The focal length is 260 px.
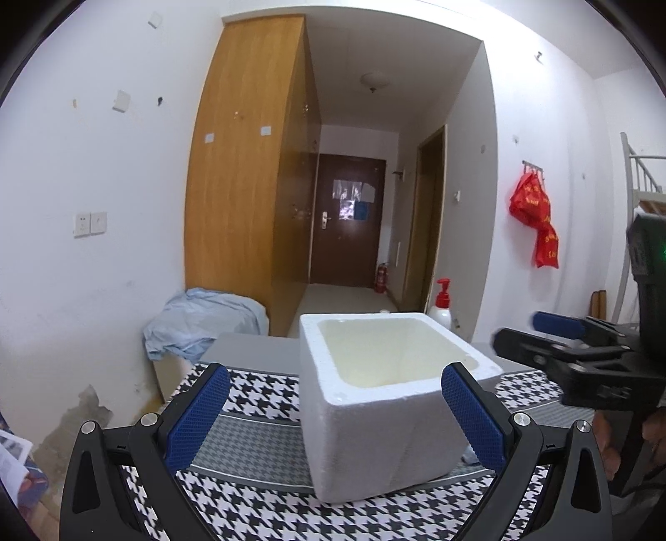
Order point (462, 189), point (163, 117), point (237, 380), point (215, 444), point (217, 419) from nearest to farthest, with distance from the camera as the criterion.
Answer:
point (215, 444)
point (217, 419)
point (237, 380)
point (163, 117)
point (462, 189)

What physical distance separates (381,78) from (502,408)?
2.798 metres

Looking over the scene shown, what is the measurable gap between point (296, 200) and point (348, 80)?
1482mm

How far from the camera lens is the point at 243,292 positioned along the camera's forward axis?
1472mm

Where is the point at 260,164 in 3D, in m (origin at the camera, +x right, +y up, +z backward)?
(-0.418, 0.700, -1.274)

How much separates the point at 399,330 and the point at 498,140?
5.003ft

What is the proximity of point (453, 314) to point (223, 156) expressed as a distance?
6.132ft

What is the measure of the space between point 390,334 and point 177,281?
1.452m

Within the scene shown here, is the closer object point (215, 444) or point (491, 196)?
point (215, 444)

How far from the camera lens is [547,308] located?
1394 millimetres

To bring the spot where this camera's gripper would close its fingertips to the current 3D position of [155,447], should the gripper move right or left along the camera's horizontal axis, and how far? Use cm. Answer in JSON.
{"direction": "left", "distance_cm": 5.2}

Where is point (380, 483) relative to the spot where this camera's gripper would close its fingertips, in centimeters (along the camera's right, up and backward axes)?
(4.7, -16.4, -7.4)

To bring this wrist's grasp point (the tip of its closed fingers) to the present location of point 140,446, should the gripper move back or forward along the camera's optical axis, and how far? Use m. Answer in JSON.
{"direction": "back", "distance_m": 0.082}

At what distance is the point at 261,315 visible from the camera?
1408 millimetres

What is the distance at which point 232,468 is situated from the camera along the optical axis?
0.774 feet

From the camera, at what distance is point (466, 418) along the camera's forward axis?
0.267 feet

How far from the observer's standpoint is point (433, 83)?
68.60 inches

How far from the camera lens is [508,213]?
1.233 metres

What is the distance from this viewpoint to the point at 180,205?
4.153 ft

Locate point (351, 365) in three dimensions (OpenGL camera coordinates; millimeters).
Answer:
(22, -104, -340)

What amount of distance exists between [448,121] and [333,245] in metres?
2.527

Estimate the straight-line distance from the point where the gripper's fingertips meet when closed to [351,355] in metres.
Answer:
0.213

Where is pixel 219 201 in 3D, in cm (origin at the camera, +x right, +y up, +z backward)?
(-67.4, 51.4, -132.3)

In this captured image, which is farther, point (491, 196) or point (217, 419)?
point (491, 196)

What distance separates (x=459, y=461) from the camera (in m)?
0.260

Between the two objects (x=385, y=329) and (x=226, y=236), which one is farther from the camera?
(x=226, y=236)

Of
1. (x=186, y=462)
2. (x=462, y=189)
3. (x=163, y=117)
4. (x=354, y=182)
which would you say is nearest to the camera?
(x=186, y=462)
